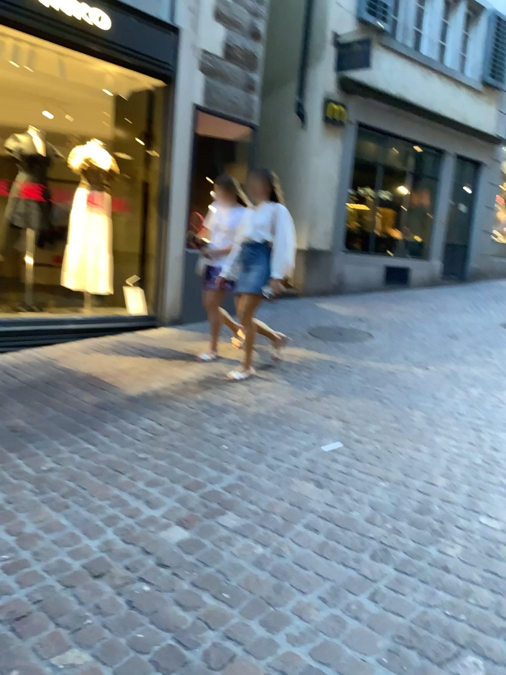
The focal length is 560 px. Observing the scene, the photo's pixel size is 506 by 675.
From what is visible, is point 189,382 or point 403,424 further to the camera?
point 189,382

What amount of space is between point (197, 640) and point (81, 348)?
140 inches

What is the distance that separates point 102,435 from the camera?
309 centimetres

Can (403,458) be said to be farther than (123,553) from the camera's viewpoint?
Yes

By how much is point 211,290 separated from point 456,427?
7.78 feet

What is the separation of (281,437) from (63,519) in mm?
1264

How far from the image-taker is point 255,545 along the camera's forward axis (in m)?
2.09

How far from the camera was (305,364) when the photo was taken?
15.0ft

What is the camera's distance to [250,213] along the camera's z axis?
430cm

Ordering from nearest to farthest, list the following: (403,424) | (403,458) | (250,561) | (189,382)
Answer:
(250,561)
(403,458)
(403,424)
(189,382)

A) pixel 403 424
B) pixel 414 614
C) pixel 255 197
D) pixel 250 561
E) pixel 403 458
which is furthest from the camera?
pixel 255 197

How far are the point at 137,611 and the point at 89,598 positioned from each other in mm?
169

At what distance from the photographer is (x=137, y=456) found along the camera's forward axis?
9.32ft

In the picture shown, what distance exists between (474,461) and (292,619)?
151 cm

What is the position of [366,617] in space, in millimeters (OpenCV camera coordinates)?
(351, 880, 1723)

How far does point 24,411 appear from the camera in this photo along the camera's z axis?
11.2ft

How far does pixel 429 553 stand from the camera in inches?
81.0

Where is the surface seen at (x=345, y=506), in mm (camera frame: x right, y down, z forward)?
(396, 748, 2385)

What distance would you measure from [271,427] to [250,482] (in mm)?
684

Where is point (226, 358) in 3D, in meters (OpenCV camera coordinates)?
(-0.21, 0.24, 4.66)

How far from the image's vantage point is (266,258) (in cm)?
423

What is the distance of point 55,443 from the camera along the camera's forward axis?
298 cm
